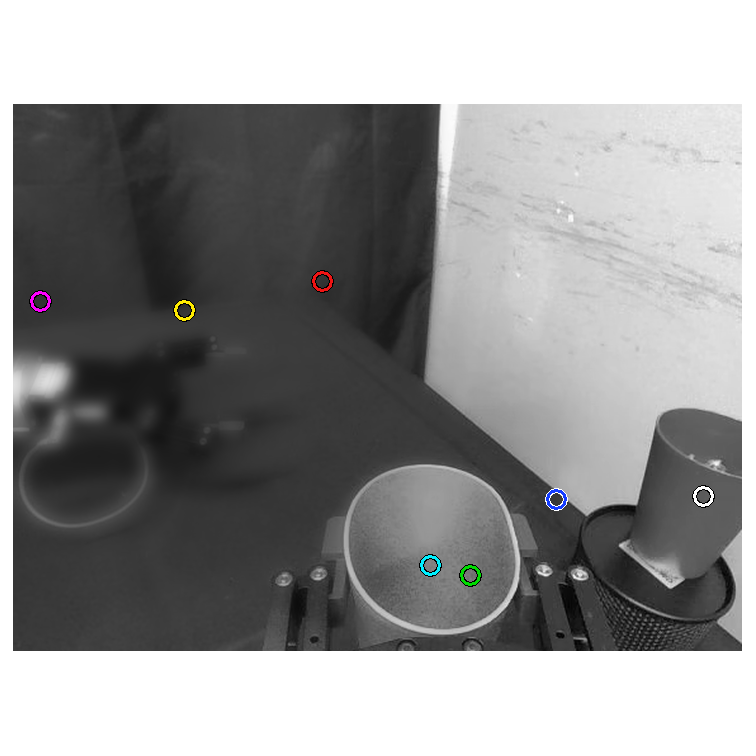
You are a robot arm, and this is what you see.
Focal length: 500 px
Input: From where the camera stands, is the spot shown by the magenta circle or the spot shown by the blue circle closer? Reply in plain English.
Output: Going with the spot shown by the blue circle.
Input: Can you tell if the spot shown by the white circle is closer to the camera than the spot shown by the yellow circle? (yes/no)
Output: Yes
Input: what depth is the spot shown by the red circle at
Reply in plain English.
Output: Estimated at 910 mm.
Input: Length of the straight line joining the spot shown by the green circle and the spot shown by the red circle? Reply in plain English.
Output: Around 794 mm.
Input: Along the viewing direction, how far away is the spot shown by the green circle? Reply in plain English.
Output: The spot shown by the green circle sits about 165 mm away.
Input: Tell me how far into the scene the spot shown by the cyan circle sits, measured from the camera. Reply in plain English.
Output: 171 mm from the camera.
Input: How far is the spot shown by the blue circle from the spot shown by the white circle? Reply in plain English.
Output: About 227 mm, straight-line.
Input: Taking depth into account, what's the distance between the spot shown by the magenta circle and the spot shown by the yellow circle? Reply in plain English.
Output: The distance is about 193 mm.
